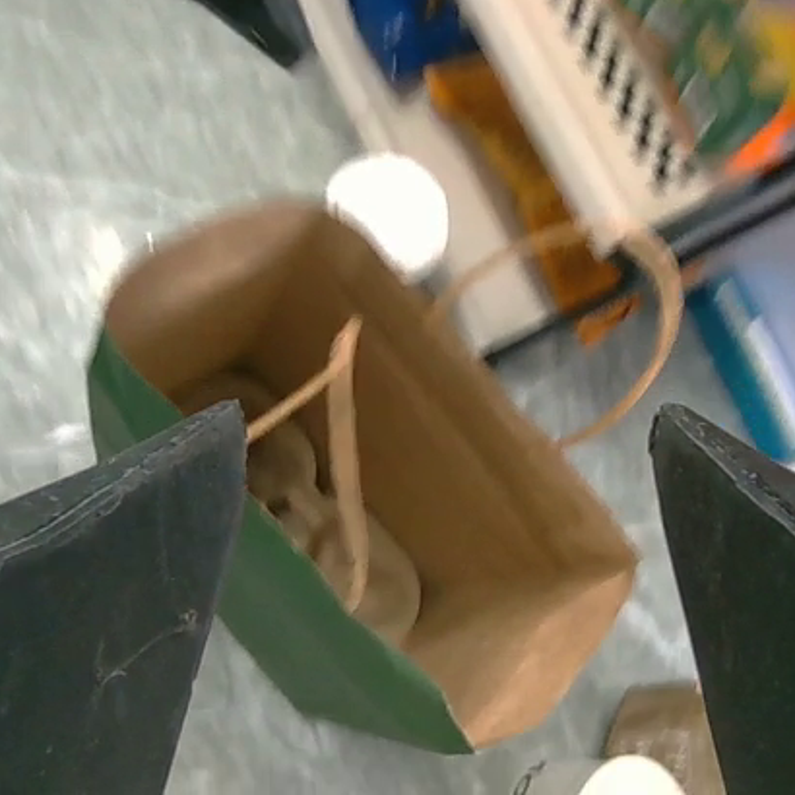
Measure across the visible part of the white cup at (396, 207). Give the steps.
True size: about 9.1 cm
Edges: (348, 163), (444, 251)
Apparent size = sqrt((444 - 348)^2 + (251 - 163)^2) = 130 px
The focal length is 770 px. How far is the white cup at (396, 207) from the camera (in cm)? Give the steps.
Depth = focal length * true size / apparent size = 770 * 9.1 / 130 = 53.9 cm
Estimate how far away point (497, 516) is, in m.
0.387
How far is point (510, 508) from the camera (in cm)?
37.2
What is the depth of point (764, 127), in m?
0.487
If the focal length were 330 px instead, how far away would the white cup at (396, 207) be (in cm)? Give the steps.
Depth = focal length * true size / apparent size = 330 * 9.1 / 130 = 23.1 cm
